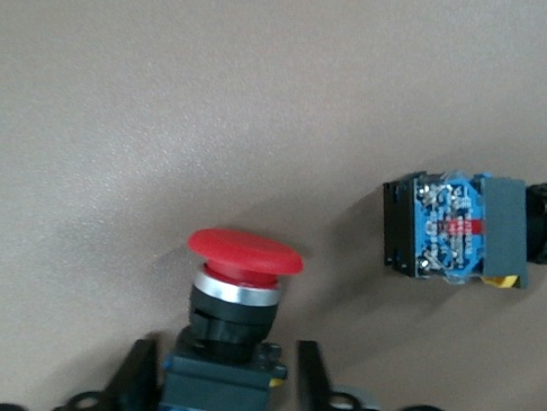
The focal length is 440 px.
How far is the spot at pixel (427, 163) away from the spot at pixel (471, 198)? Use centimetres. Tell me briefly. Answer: Around 3.2 cm, point to point.
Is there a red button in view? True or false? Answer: True.
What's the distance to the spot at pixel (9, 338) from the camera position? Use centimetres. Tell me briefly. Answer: About 15.5 cm.
